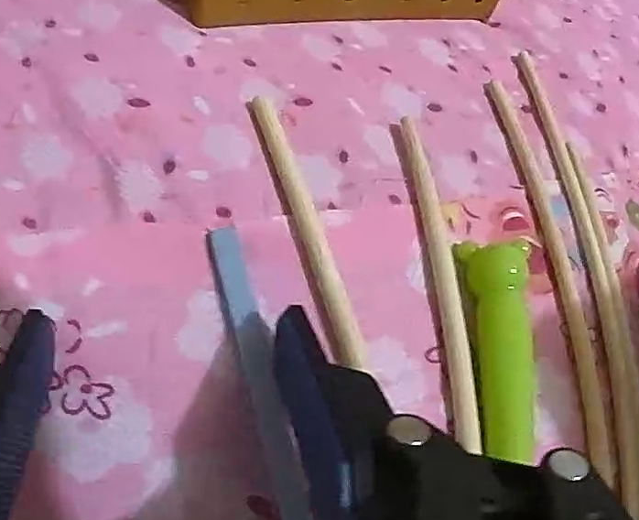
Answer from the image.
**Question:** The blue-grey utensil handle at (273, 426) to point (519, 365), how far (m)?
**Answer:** 0.068

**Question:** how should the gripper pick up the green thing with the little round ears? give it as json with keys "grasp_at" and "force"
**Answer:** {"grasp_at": "across the narrow body, below the ears", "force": "gentle"}

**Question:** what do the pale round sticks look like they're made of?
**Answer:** they look like they're made of plain, light-coloured wood.

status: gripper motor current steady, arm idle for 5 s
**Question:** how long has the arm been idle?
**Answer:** 5 seconds

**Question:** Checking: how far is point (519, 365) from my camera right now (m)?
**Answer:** 0.146

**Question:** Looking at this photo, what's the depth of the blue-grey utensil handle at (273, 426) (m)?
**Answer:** 0.126

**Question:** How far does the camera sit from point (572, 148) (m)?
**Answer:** 0.218

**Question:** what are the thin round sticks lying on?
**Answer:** a pink patterned cloth

